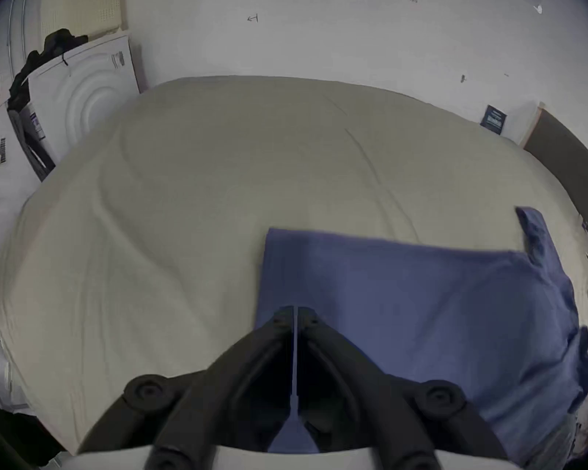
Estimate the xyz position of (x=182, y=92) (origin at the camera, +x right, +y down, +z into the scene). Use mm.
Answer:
(-396, -490, 542)

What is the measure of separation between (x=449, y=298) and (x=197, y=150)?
0.409 meters

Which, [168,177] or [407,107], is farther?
[407,107]

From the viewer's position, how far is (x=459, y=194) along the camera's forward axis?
0.909 ft

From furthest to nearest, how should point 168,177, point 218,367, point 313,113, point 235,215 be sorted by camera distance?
point 313,113, point 168,177, point 235,215, point 218,367

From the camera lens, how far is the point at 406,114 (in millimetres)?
495

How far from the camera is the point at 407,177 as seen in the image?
287 millimetres

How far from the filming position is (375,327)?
0.528 feet

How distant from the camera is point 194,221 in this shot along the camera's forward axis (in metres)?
0.220

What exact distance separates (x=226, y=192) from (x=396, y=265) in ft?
0.702

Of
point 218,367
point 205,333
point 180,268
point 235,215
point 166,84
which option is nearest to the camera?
point 218,367

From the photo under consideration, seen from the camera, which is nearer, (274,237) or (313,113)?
(274,237)

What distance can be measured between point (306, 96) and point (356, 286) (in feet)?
1.776

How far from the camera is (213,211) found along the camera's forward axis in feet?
0.753

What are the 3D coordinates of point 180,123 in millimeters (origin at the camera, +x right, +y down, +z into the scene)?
(-257, -246, 376)

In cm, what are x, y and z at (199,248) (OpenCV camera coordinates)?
(-9.7, 1.5, 20.1)

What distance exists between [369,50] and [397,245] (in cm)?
88.2

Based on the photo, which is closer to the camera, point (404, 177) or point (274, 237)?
point (274, 237)

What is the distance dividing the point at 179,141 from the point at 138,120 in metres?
0.273

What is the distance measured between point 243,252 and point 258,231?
29mm

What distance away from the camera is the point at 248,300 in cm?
17.5

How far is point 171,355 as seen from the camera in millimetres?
141

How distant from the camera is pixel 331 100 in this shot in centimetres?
49.2
